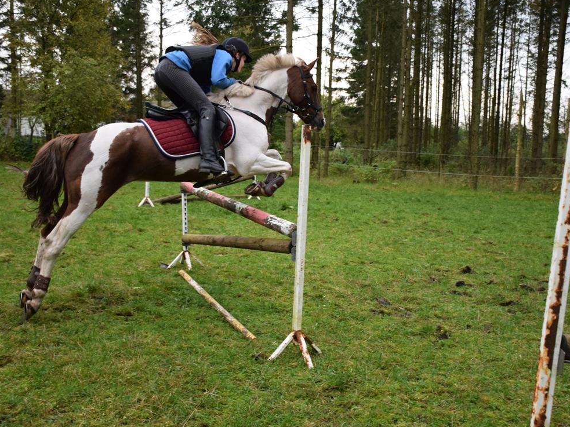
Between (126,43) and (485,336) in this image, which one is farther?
(126,43)

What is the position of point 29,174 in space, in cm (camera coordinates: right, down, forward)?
(-212, -33, 378)

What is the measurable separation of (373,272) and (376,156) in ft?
46.8

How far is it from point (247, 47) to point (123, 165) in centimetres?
160

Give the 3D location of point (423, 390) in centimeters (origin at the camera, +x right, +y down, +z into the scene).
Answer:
(87, 111, 283)

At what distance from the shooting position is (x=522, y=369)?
3130 mm

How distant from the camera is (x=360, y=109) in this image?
1280 inches

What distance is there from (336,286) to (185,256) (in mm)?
1898

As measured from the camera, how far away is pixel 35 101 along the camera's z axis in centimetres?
1728

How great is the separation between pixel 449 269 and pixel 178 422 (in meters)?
4.25

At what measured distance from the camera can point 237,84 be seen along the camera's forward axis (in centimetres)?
431

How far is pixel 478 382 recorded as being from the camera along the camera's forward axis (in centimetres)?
294

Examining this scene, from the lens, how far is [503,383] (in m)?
2.93

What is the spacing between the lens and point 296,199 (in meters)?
11.2

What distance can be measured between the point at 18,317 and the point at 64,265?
5.49ft

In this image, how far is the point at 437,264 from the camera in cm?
591

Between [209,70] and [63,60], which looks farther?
[63,60]

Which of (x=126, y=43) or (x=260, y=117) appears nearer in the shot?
(x=260, y=117)

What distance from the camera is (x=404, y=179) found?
15516 millimetres

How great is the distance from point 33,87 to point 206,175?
15918 millimetres

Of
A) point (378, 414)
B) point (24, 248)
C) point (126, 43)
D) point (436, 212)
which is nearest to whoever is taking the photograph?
point (378, 414)

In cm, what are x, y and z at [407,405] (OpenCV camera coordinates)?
(72, 113, 265)

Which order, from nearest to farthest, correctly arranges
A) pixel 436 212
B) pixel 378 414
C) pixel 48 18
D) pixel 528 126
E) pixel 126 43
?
pixel 378 414 < pixel 436 212 < pixel 48 18 < pixel 126 43 < pixel 528 126
